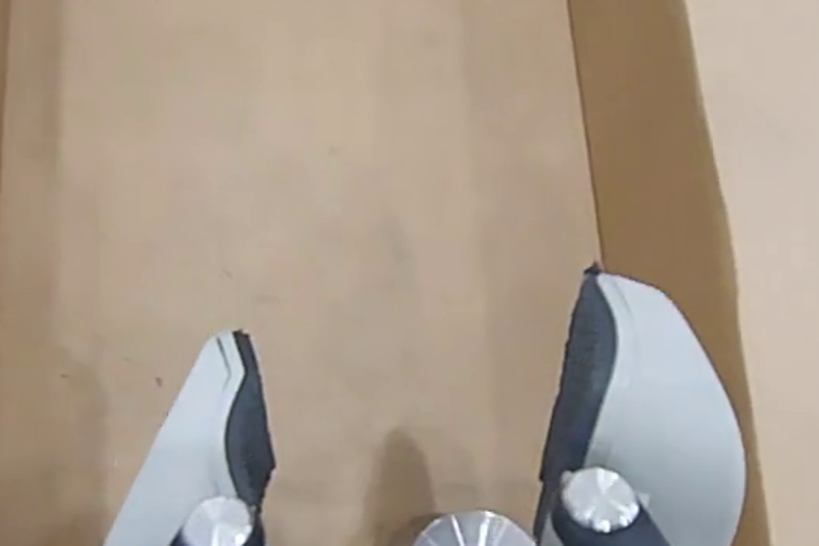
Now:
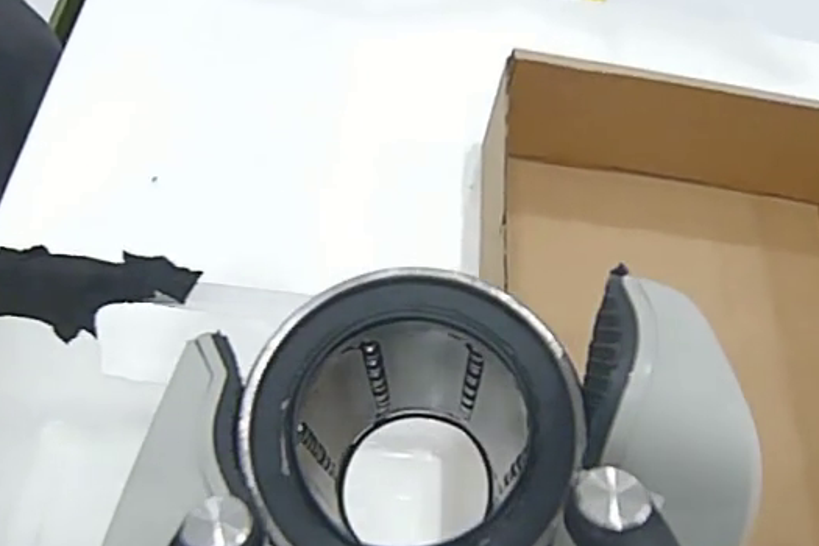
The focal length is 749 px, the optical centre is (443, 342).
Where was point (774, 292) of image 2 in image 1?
[471, 55]
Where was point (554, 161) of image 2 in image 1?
out of view
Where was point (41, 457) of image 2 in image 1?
out of view
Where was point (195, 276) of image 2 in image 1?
out of view
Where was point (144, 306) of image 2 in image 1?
out of view
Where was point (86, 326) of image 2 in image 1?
out of view
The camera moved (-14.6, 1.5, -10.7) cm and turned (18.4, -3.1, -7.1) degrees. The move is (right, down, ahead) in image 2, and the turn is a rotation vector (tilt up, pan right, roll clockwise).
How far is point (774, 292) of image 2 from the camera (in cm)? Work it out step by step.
In image 1: (471, 55)
Lens distortion: small
With the camera's turn undone = (471, 55) rotated by (-18.4, 3.1, 7.1) degrees = (528, 315)
Parallax in x = 528 - 774 = -246 px
Pixels from centre = 528 - 443 = 85 px
Depth = (focal length × move right - pixels from centre × move ahead) / parallax = (749 × (-14.6) - 85 × (-10.7)) / (-246) = (-10935.4 - (-909.5)) / (-246) = -10025.9 / (-246) = 40.8 cm
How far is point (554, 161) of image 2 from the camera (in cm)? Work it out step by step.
In image 1: out of view, so can't triangulate
Depth by eye ≈ 41.8 cm
